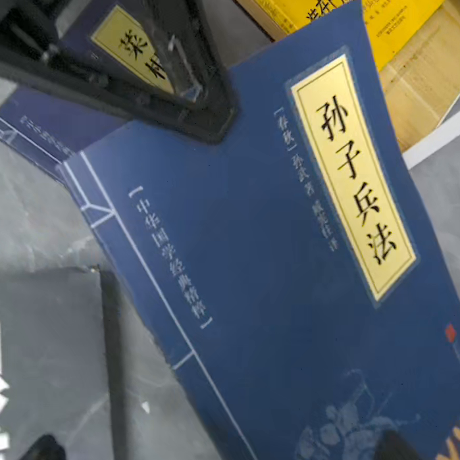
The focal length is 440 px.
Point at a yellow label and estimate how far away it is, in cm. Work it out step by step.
Pixel: (355, 178)
Endpoints: (317, 70), (394, 284)
Apparent span = sqrt((394 - 317)^2 + (284 - 70)^2) = 227 px
Real span: about 9.1 cm
Depth = focal length * real span / apparent span = 440 * 9.1 / 227 = 17.6 cm
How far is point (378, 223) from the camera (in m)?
0.188
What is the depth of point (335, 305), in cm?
17.5
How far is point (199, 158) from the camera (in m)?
0.147
